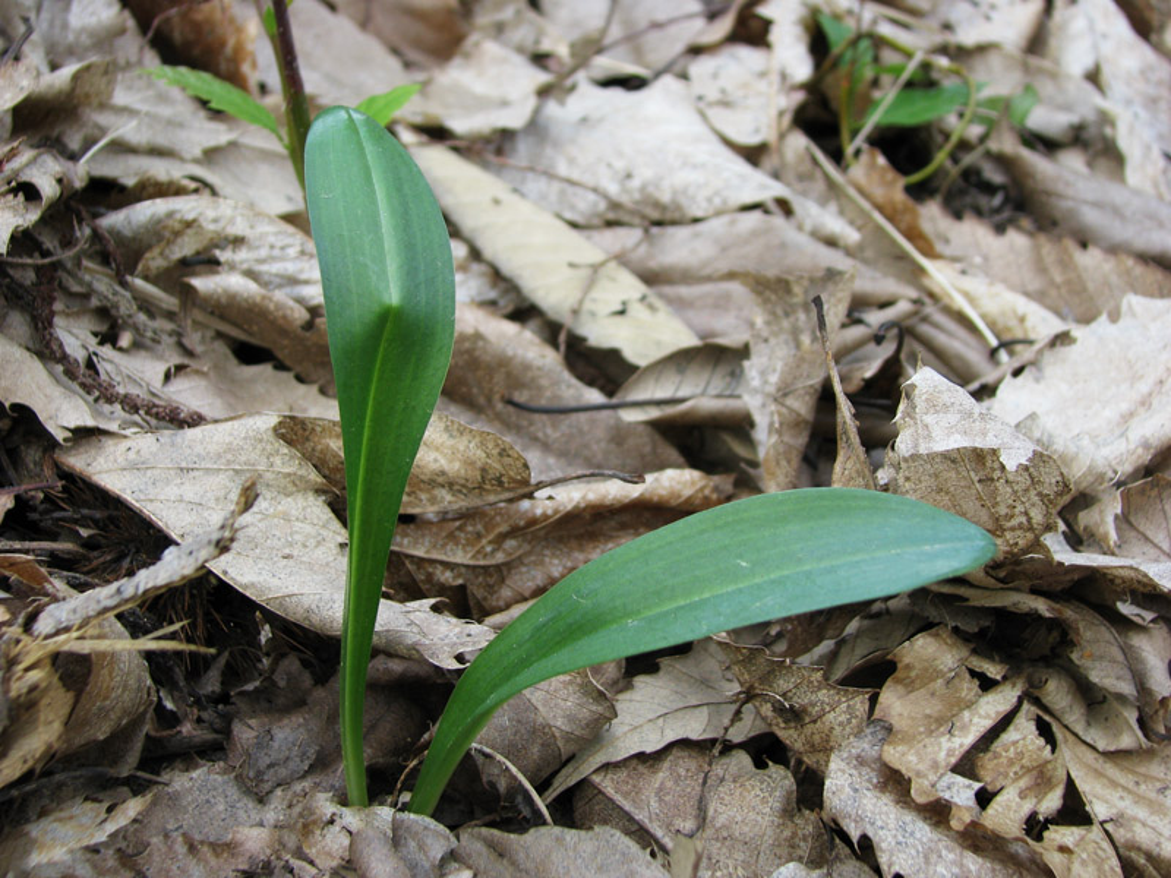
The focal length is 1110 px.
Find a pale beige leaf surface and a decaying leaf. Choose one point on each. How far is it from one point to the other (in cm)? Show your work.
Pale beige leaf surface: at (270, 533), depth ≈ 20.8 cm
Decaying leaf: at (668, 713), depth ≈ 21.3 cm
Offset across the image ≈ 8.3 cm
Depth offset = 21.3 - 20.8 = 0.5 cm
Distance = √(offset across the image² + depth offset²) = √(8.3² + 0.5²) = 8.3 cm
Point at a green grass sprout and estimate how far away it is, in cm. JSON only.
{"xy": [375, 353], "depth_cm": 17.0}
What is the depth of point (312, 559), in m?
0.207
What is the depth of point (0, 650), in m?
0.158
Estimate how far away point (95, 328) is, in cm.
24.4
